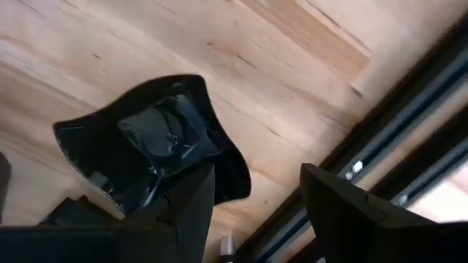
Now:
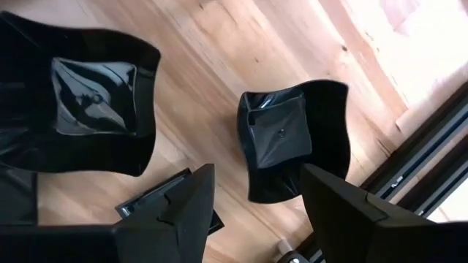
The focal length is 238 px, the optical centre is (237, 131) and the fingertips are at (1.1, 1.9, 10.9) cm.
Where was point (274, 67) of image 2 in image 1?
[125, 57]
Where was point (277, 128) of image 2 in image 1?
[164, 134]
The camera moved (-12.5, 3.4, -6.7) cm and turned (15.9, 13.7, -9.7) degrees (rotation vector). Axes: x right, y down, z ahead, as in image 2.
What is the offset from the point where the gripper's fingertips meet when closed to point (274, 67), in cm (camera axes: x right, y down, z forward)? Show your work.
In image 1: (125, 57)
Lens distortion: small
With the camera's turn undone = (125, 57) rotated by (-15.9, -13.7, 9.7) degrees = (66, 96)
Shift in x = 66 − 274 = -208 px
Pixels from centre = 66 − 237 = -171 px
Depth = (focal length × move right − pixels from centre × move ahead) / shift = (238 × (-12.5) − (-171) × (-6.7)) / (-208) = (-2975 − 1145.7) / (-208) = -4120.7 / (-208) = 19.8 cm
Right of the camera = (x − centre x) × depth / focal length = (274 − 237) × 19.8 / 238 = 3.1 cm
Down from the camera = (y − centre y) × depth / focal length = (67 − 131) × 19.8 / 238 = -5.3 cm
From the fingertips = (right, down, depth) − fingertips = (3.1, -5.3, 19.8) − (1.1, 1.9, 10.9) = (2.0, -7.2, 8.9) cm
Would the fingertips close on that exact spot? no
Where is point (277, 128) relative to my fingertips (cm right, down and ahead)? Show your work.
In image 1: (164, 134)
Lens distortion: small
With the camera's turn undone = (164, 134) rotated by (-15.9, -13.7, 9.7) degrees = (85, 186)
Shift in x = 85 − 277 = -192 px
Pixels from centre = 85 − 237 = -152 px
Depth = (focal length × move right − pixels from centre × move ahead) / shift = (238 × (-12.5) − (-152) × (-6.7)) / (-192) = (-2975 − 1018.4) / (-192) = -3993.4 / (-192) = 20.8 cm
Right of the camera = (x − centre x) × depth / focal length = (277 − 237) × 20.8 / 238 = 3.5 cm
Down from the camera = (y − centre y) × depth / focal length = (128 − 131) × 20.8 / 238 = -0.3 cm
From the fingertips = (right, down, depth) − fingertips = (3.5, -0.3, 20.8) − (1.1, 1.9, 10.9) = (2.4, -2.2, 9.9) cm
Would the fingertips close on that exact spot? no
